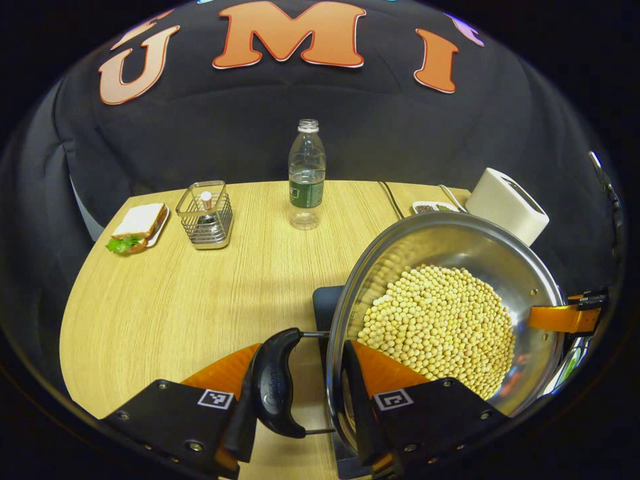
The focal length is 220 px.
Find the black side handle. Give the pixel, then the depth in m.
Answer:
(275,387), 0.077 m

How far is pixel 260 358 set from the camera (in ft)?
0.32

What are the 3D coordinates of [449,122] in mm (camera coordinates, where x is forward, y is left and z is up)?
(416, -363, 362)

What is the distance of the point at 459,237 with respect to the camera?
18.2 centimetres

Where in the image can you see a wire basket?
[205, 217]

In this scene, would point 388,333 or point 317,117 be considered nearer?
point 388,333

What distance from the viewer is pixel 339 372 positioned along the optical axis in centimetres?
9.3

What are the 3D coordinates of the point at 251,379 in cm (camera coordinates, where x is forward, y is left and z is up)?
(7.8, 3.1, -7.6)

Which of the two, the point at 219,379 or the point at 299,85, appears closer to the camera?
the point at 219,379

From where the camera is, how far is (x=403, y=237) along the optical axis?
162 millimetres

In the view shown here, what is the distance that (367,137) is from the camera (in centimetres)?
48.0

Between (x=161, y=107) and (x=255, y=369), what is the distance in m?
0.62

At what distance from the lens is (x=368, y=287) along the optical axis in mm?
169

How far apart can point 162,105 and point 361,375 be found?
2.135ft

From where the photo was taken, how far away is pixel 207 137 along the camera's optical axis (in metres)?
0.43

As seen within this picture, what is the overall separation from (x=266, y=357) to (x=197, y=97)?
0.56 metres

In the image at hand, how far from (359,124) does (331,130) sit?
7.2 cm

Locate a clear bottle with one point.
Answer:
(307, 173)

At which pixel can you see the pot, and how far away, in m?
[449, 261], 0.200 m

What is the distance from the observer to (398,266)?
187 millimetres

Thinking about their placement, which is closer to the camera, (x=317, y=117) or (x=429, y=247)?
(x=429, y=247)

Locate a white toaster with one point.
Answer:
[505, 203]

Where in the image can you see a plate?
(157,232)
